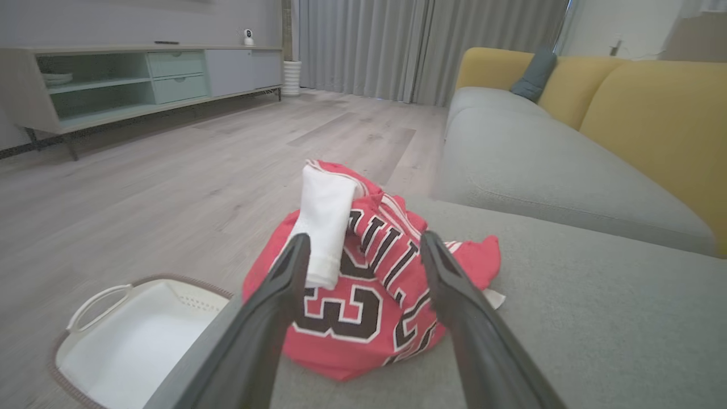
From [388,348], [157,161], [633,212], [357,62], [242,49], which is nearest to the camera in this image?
[388,348]

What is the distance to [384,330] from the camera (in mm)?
205

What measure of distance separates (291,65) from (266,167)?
216.3 cm

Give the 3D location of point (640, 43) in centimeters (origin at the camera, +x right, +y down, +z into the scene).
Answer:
(159.4, -99.8, 149.1)

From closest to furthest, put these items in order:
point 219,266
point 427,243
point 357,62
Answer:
point 427,243
point 219,266
point 357,62

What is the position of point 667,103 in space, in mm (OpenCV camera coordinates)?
(968, -361, 825)

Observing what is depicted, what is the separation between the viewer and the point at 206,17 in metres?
2.207

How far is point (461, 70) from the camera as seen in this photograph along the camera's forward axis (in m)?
2.619

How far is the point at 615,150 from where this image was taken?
1039mm

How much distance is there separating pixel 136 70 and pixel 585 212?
7.319 ft

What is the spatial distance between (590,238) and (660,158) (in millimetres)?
733

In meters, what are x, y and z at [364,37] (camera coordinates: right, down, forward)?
(0.009, -2.224, 3.392)

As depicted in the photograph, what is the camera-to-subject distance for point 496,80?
242.6 centimetres

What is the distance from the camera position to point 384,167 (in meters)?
1.577

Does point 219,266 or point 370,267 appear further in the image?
point 219,266

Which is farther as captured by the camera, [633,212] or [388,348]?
[633,212]

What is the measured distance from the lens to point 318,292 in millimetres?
219

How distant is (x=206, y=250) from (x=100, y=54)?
141.6cm

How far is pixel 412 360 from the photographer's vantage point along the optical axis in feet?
0.726

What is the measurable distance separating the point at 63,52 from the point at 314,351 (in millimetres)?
1895

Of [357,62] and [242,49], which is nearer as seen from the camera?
[242,49]

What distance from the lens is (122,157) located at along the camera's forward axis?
1.420 m

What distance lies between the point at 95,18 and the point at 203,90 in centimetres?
66.3
